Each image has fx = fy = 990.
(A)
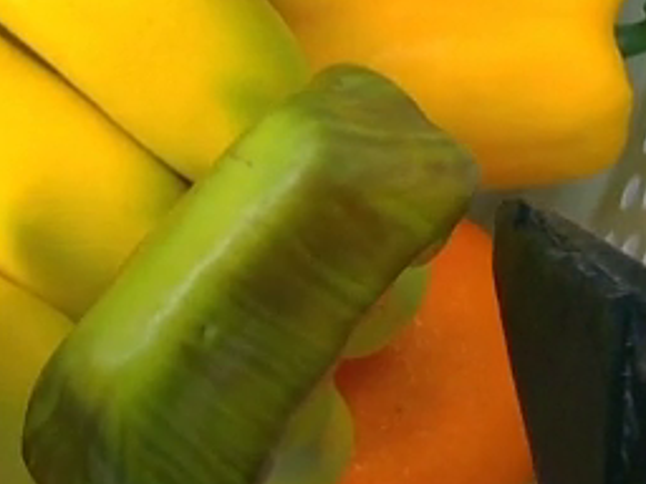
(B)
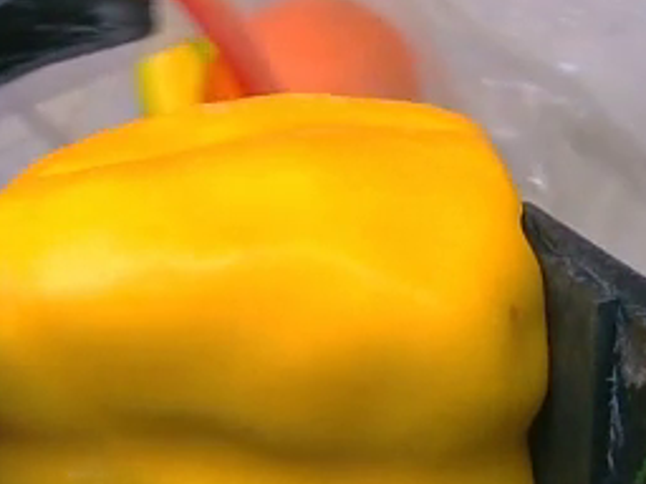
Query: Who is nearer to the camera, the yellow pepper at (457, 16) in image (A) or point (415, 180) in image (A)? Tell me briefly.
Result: Point (415, 180) in image (A).
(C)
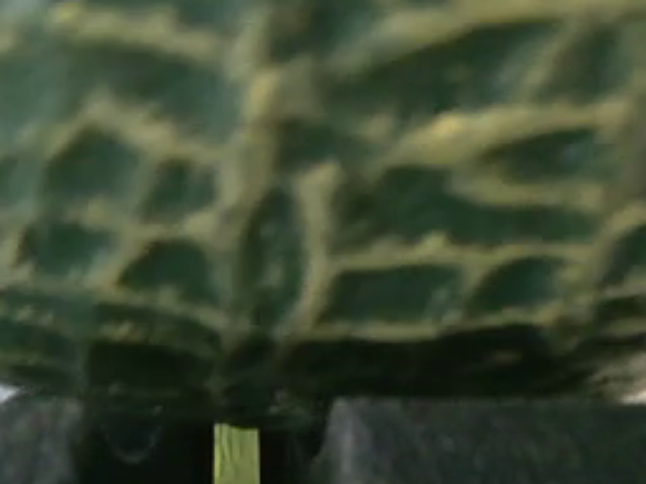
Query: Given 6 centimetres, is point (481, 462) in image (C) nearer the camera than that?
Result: yes
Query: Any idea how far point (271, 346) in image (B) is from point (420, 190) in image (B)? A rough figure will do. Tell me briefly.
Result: Close to 3 centimetres.
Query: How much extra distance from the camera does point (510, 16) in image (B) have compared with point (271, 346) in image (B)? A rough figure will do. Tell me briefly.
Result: By about 33 centimetres.
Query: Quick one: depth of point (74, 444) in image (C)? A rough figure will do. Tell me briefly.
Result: Somewhere near 4 centimetres.
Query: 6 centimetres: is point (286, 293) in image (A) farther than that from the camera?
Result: yes
